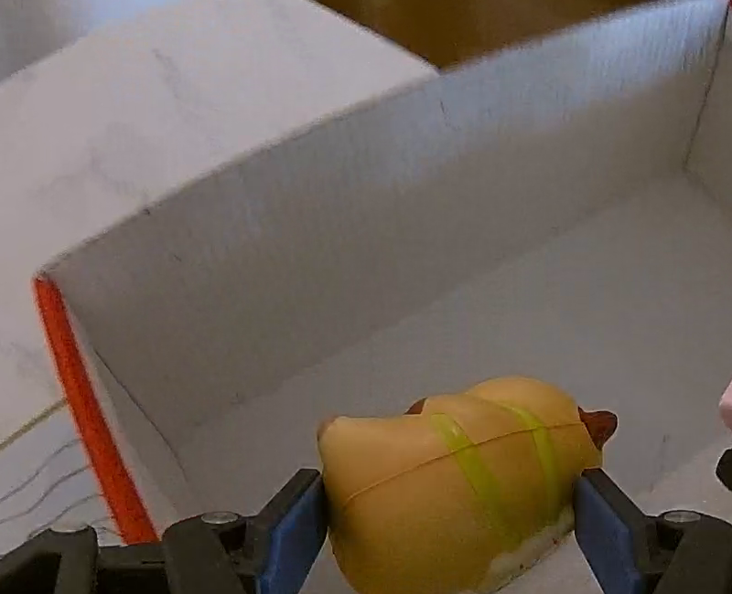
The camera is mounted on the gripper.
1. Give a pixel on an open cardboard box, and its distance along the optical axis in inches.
367,151, 8.4 in
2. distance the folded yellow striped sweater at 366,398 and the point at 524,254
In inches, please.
Not in the image
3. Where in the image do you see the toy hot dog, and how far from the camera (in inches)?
458,489, 5.1 in
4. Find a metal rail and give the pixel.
No metal rail visible
